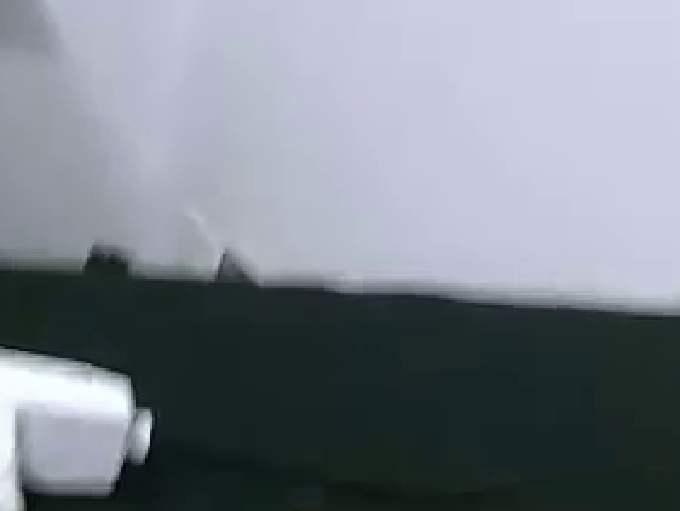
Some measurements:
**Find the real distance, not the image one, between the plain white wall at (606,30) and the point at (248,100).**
about 0.654 m

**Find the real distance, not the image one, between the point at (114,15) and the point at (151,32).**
about 0.058 m

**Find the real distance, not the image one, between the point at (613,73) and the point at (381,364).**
about 0.608 m

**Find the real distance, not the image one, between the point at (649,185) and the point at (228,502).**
about 0.685 m

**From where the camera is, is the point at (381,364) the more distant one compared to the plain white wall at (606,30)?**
no

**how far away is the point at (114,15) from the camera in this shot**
about 1.697 m

